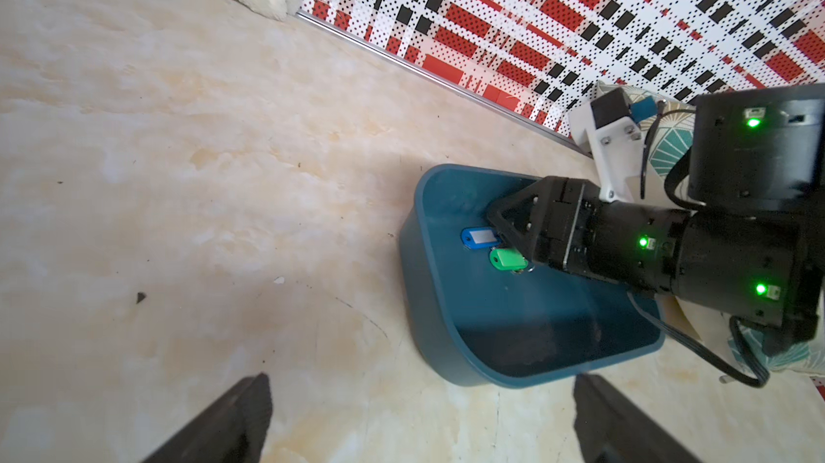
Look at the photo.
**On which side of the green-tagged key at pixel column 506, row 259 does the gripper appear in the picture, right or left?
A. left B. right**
A

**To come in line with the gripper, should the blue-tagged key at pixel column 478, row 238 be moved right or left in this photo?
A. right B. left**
B

